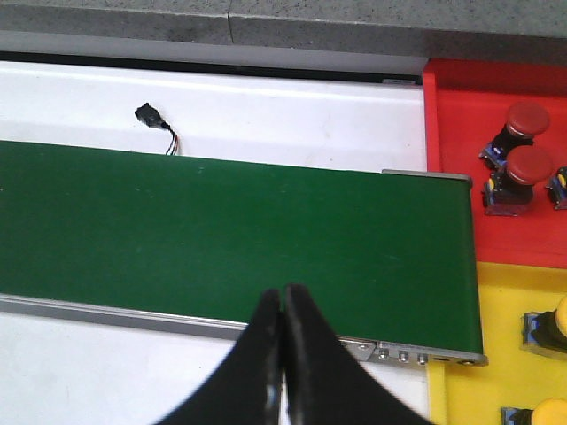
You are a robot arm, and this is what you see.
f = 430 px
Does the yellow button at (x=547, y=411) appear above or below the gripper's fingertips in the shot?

below

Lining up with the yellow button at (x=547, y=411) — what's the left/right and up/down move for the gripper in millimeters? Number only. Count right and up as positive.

172, -157

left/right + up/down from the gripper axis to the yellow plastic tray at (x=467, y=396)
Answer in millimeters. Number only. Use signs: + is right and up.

149, -201

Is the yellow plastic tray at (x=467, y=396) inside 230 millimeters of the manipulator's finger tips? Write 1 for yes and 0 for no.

0

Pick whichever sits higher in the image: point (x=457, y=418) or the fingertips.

the fingertips

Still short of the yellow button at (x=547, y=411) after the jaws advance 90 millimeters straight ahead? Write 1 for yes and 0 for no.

1

